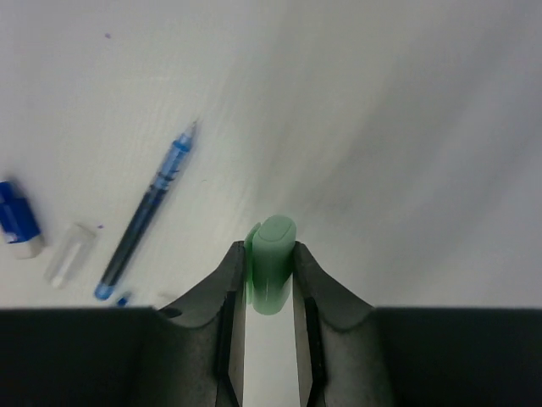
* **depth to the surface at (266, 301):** 13.7 cm
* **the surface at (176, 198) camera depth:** 18.1 cm
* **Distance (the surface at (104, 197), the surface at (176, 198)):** 4.2 cm
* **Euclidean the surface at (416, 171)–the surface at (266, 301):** 9.7 cm
